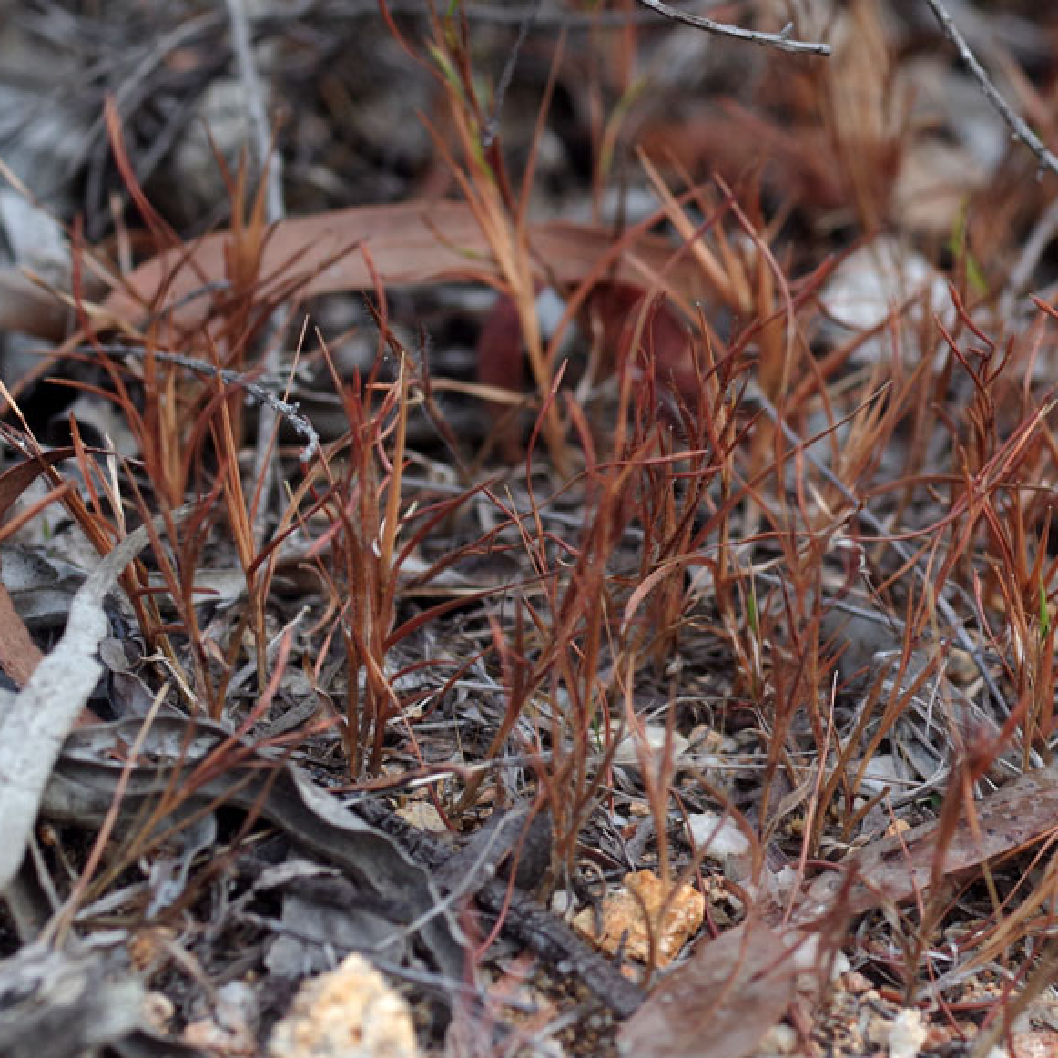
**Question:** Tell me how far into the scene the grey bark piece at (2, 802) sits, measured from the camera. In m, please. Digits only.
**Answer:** 0.264

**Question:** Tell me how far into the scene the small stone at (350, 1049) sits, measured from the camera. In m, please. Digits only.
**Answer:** 0.248

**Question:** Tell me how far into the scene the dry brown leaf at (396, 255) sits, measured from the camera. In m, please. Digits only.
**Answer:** 0.383

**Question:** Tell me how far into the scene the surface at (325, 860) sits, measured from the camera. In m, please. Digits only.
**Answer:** 0.279

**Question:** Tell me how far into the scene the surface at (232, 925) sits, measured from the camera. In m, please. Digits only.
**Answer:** 0.275

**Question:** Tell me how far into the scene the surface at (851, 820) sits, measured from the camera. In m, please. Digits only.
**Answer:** 0.298

